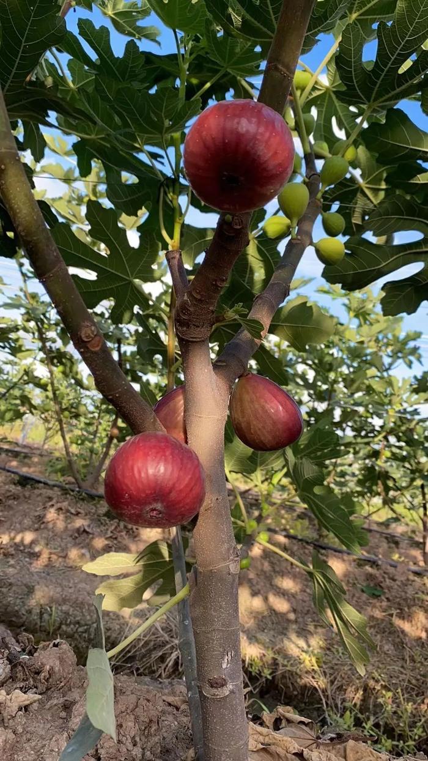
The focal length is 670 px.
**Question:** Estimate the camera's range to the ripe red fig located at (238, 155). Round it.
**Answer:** Approx. 29 centimetres.

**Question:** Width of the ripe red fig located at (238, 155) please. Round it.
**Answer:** Approx. 5 centimetres.

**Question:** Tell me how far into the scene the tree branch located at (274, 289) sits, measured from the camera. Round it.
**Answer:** Approx. 45 centimetres.

